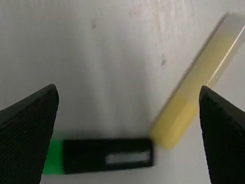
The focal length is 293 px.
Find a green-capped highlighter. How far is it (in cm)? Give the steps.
Location: (98, 154)
Edge pixels: (98, 139), (98, 171)
Apparent size = 171 - 139 = 32 px
Actual size ~ 2.5 cm
Depth = focal length * actual size / apparent size = 293 * 2.5 / 32 = 22.9 cm
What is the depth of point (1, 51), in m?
0.219
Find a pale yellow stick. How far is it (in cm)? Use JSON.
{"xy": [202, 78], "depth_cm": 22.3}
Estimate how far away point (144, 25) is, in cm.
22.5
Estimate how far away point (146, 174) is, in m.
0.244
